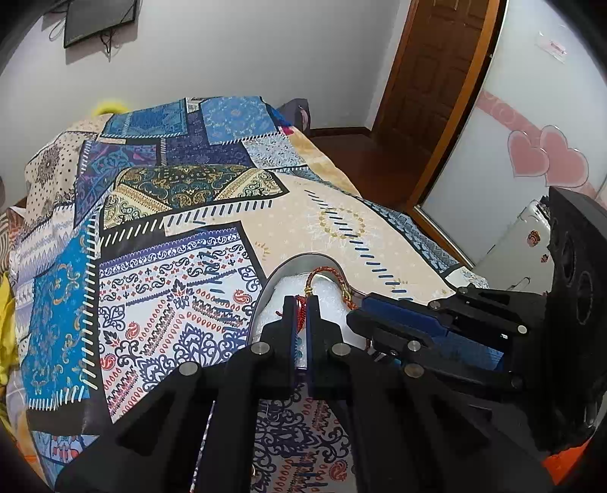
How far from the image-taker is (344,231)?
25.1 centimetres

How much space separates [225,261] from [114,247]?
12.9 cm

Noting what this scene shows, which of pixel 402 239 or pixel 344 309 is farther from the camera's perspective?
pixel 402 239

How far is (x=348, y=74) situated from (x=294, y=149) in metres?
1.438

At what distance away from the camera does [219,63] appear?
947mm

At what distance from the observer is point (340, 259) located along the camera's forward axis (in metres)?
0.226

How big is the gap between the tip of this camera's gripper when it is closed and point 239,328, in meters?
0.075

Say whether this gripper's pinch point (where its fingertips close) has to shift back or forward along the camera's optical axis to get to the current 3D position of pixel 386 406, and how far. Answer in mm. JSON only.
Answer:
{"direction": "back", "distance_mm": 80}

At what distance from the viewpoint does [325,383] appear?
0.067 m

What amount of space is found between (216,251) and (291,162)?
1.223ft

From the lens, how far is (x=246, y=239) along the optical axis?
235 mm

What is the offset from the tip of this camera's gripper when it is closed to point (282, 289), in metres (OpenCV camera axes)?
(-0.016, 0.000, 0.049)

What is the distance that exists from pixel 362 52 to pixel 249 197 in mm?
1846

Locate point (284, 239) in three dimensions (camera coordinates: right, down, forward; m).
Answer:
(-0.020, -0.006, 0.240)

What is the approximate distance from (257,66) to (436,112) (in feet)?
4.261

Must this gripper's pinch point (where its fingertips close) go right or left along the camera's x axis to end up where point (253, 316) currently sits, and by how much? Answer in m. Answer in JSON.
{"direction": "left", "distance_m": 0.034}

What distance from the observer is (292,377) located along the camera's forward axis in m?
0.070

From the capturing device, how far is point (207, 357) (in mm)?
153

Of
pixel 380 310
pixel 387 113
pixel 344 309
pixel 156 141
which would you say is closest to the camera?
pixel 380 310

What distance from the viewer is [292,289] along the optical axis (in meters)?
0.180

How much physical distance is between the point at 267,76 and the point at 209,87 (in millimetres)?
375

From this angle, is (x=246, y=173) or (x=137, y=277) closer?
(x=137, y=277)

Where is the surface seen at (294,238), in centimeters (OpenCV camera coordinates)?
(-1.0, -0.6, 24.1)

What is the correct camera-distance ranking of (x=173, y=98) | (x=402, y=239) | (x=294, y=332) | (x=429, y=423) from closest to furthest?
(x=429, y=423) → (x=294, y=332) → (x=402, y=239) → (x=173, y=98)

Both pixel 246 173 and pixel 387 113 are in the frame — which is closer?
pixel 246 173

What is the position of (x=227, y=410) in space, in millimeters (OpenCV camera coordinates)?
(-21, 46, 50)

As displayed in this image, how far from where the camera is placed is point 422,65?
122.7 cm
